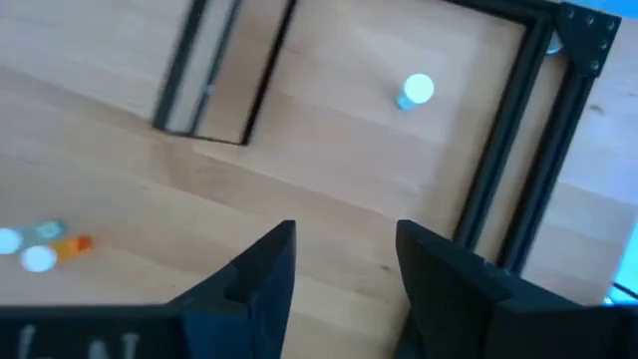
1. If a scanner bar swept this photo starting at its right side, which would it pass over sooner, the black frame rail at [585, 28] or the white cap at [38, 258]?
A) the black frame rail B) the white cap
A
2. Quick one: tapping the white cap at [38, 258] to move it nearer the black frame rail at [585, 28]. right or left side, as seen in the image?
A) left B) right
A
